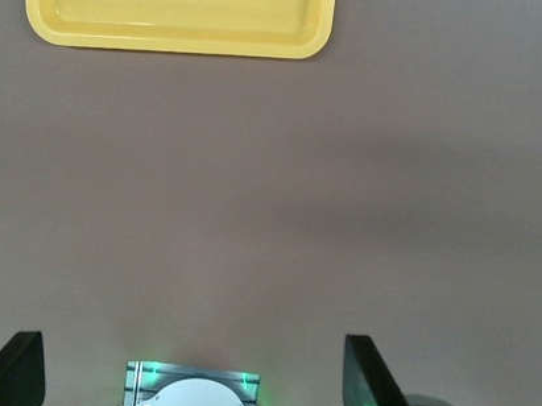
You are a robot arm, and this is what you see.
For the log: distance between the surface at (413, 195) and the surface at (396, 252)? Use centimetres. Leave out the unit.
8.4
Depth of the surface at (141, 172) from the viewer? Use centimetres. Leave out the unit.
63.1
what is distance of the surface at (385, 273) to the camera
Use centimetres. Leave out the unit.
72.1
